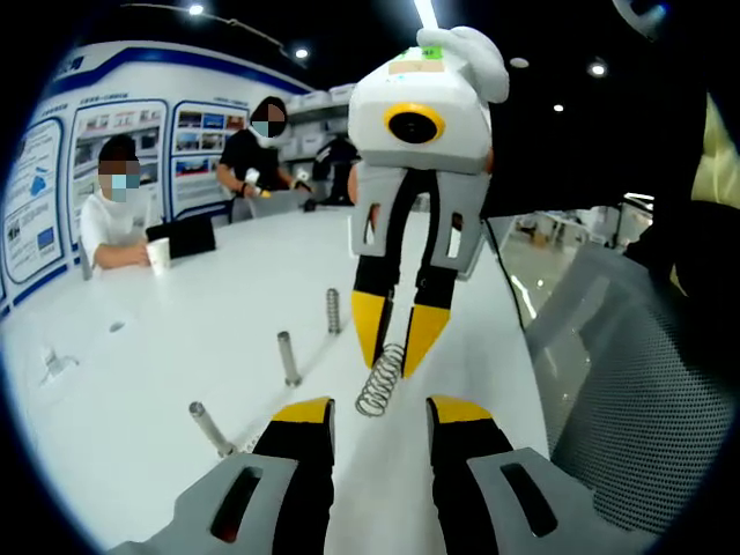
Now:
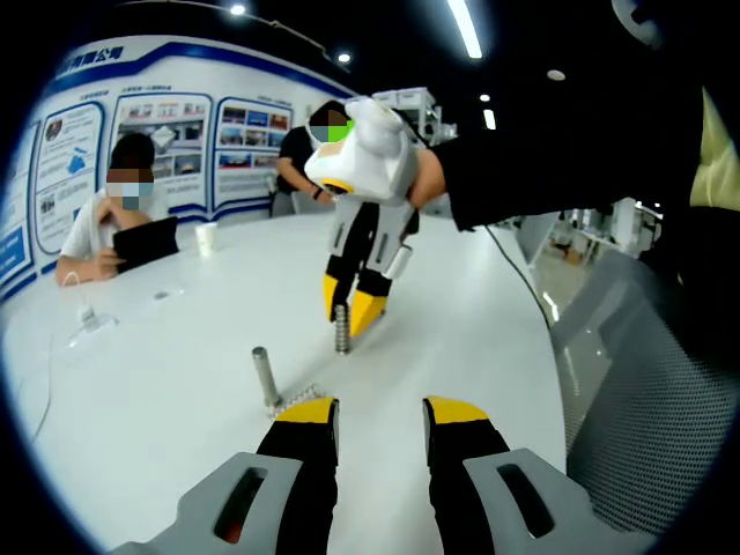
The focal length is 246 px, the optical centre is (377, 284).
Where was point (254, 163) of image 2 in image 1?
[212, 167]
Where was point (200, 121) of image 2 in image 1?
[156, 128]
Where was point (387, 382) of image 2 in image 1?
[346, 418]
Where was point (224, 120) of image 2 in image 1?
[180, 125]
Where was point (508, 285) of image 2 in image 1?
[475, 281]
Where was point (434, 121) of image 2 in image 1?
hidden
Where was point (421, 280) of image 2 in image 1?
hidden
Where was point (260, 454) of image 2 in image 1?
on the gripper
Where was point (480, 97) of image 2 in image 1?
hidden
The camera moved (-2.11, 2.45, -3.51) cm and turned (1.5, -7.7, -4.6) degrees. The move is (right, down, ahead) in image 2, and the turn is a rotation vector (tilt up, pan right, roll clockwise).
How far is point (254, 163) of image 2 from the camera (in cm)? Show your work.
Same point in image 1: (212, 167)
Lens distortion: too large to triangulate
Depth ≈ 202.2 cm
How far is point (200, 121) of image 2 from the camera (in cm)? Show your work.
Same point in image 1: (156, 128)
Lens distortion: too large to triangulate
Depth ≈ 133.0 cm
